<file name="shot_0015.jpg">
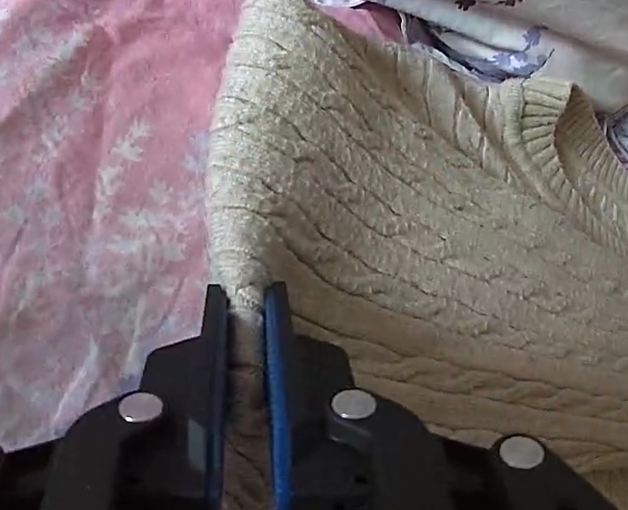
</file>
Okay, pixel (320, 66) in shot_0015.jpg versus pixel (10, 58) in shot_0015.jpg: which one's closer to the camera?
Pixel (10, 58) in shot_0015.jpg is nearer.
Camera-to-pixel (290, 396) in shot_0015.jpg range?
It's 8.8cm away.
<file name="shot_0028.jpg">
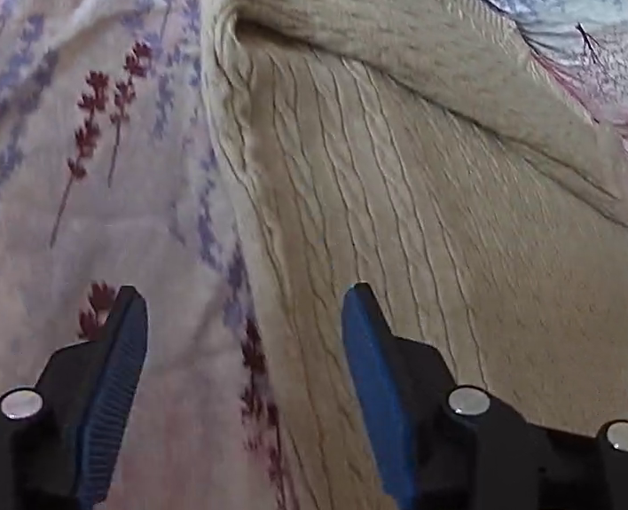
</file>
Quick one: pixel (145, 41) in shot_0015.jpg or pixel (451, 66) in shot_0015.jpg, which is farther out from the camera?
It's pixel (451, 66) in shot_0015.jpg.
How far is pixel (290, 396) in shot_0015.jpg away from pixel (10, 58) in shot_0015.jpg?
My estimate is 12.0cm.
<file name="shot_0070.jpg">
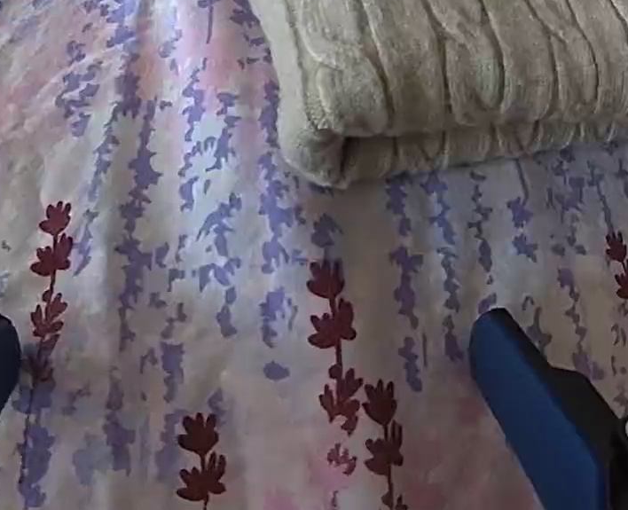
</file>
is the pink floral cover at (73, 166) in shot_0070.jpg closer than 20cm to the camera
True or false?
True
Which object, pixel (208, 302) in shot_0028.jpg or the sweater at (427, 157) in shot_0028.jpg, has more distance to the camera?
The sweater at (427, 157) in shot_0028.jpg is farther.
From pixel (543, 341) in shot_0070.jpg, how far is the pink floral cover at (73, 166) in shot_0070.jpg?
Straight line: 12.4cm.
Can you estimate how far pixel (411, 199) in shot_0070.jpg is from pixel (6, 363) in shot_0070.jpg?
10.1cm
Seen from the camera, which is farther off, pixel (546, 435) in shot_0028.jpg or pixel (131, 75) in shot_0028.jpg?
Looks like pixel (131, 75) in shot_0028.jpg.
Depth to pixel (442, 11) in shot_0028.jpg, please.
Estimated at 34.7cm.
